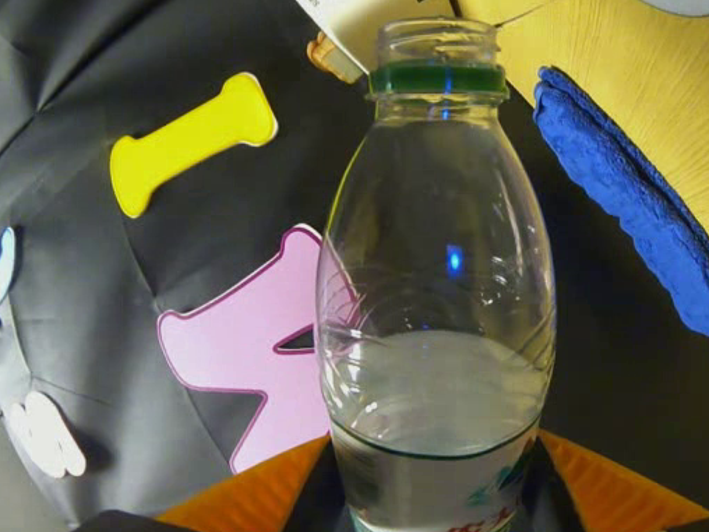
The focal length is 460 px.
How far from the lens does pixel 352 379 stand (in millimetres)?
103

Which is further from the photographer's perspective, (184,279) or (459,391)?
(184,279)

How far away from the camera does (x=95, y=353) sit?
65.6 cm

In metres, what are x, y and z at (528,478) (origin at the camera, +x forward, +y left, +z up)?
(0.120, -0.050, -0.077)

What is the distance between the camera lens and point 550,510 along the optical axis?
0.310 ft

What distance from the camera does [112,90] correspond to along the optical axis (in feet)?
2.33

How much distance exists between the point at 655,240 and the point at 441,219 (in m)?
0.37

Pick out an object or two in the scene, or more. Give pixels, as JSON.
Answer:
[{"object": "clear water bottle", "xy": [434, 282]}]

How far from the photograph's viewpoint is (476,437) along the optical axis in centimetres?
9.7

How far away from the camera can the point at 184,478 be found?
574 mm

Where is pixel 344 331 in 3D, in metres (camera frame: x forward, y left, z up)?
(0.103, 0.003, -0.017)

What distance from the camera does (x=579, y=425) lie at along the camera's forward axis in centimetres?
42.3

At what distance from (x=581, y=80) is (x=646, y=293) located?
11.19 inches

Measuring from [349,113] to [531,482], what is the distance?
56.7 centimetres

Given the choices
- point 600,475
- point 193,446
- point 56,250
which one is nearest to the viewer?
point 600,475

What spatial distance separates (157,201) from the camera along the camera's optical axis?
64.1 cm

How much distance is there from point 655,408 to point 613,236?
23.6cm

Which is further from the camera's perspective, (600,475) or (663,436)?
(663,436)
